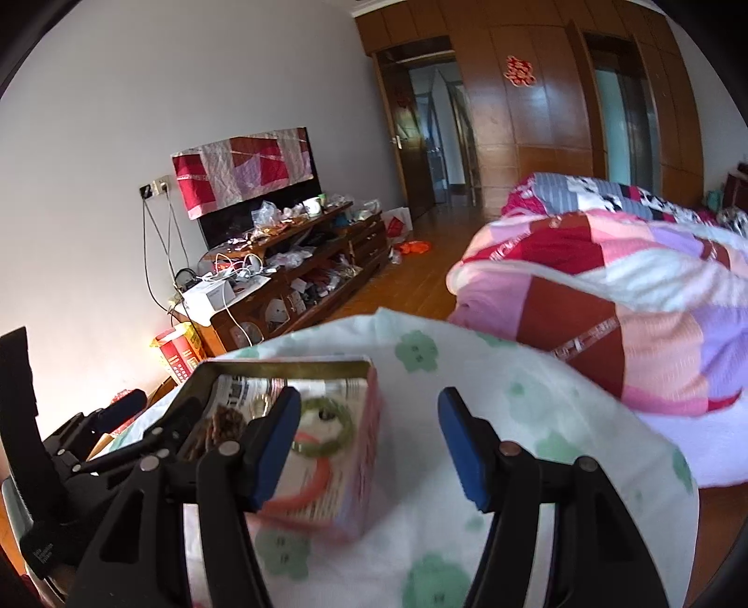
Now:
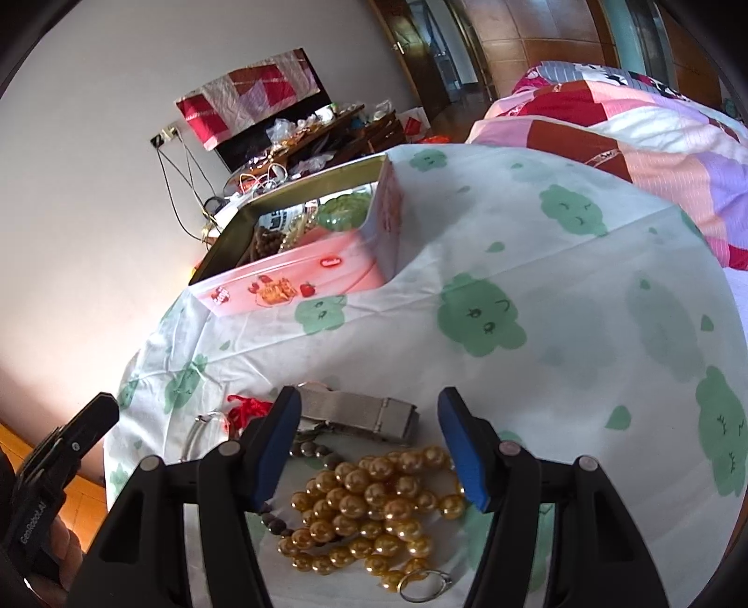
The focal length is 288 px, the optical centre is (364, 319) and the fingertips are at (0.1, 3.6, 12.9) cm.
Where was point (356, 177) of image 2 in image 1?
[333, 372]
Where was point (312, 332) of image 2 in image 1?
[274, 573]
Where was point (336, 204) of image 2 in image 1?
[305, 406]
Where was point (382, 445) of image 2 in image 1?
out of view
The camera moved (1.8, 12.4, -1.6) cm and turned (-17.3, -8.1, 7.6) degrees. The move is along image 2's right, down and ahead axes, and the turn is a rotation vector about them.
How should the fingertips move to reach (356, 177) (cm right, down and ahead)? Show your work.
Match in image 1: (333, 372)
Lens distortion: too large to triangulate
Estimated depth ~ 28.7 cm
Right of the camera ~ -0.8 cm
Down from the camera ~ -15.5 cm
Offset = (right, down, depth) - fingertips = (-0.8, -15.5, 28.7) - (0.1, 3.6, 12.9) = (-0.9, -19.1, 15.8) cm
Between the fingers? no
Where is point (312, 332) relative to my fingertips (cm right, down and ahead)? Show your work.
Match in image 1: (274, 573)
Lens distortion: too large to triangulate
Estimated depth ~ 19.9 cm
Right of the camera = (x - centre x) * depth / focal length = (312 - 364) * 19.9 / 288 = -3.6 cm
Down from the camera = (y - centre y) * depth / focal length = (332 - 319) * 19.9 / 288 = 0.9 cm
Offset = (right, down, depth) - fingertips = (-3.6, 0.9, 19.9) - (0.1, 3.6, 12.9) = (-3.7, -2.7, 7.0) cm
Between the fingers? no
